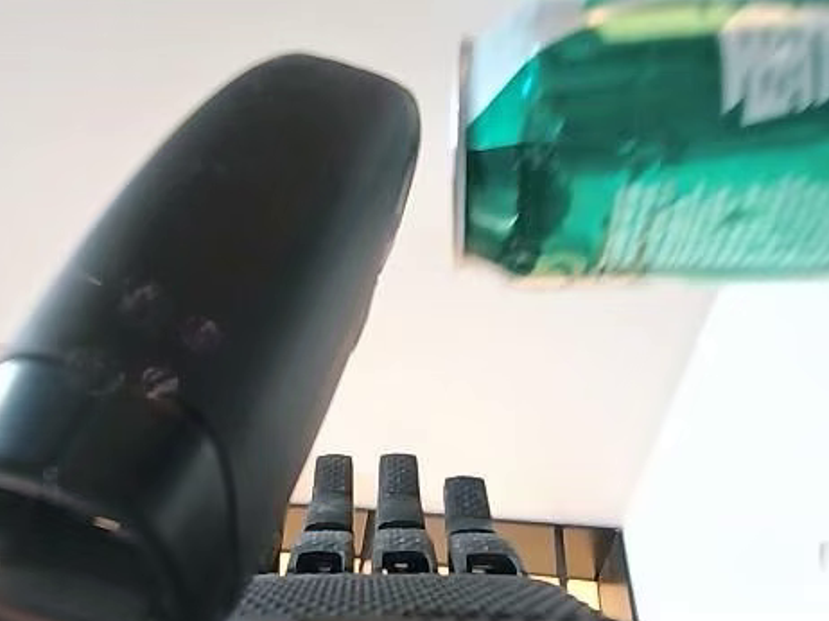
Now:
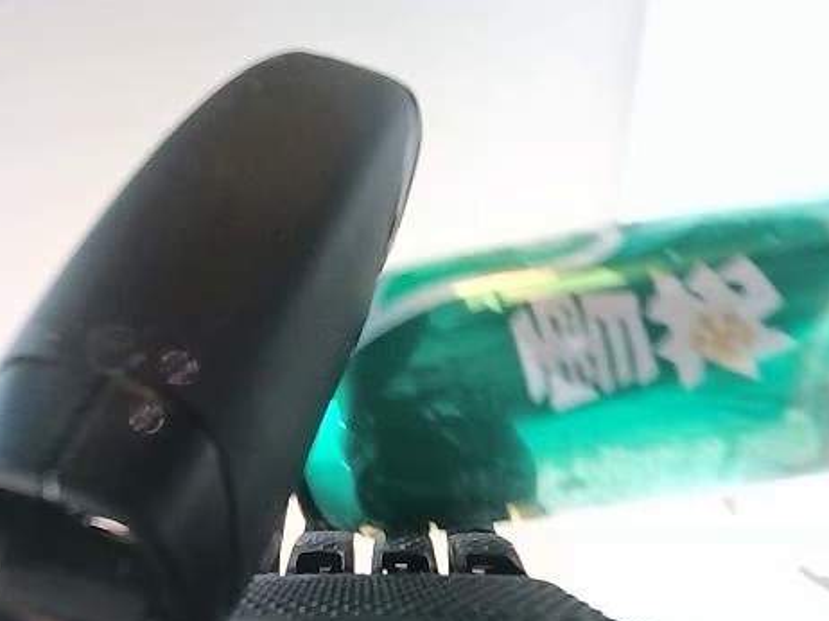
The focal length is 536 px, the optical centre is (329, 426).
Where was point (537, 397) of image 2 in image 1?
[728, 105]
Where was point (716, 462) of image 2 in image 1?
out of view
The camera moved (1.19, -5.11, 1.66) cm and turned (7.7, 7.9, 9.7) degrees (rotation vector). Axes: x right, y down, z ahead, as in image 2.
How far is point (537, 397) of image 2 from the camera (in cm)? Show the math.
Same point in image 1: (728, 105)
Lens distortion: small
Corrected for the turn = (728, 105) rotated by (-7.7, -7.9, -9.7) degrees = (557, 169)
Disparity in y = 169 - 397 = -228 px
Pixels from centre = 169 - 426 = -257 px
Depth = (focal length * move down - pixels from centre * move ahead) / disparity = (536 * (-5.11) - (-257) * 1.66) / (-228) = (-2738.96 - (-426.62)) / (-228) = -2312.34 / (-228) = 10.1 cm
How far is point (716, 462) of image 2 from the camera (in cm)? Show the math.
Same point in image 1: out of view, so can't triangulate
Depth: about 10.7 cm
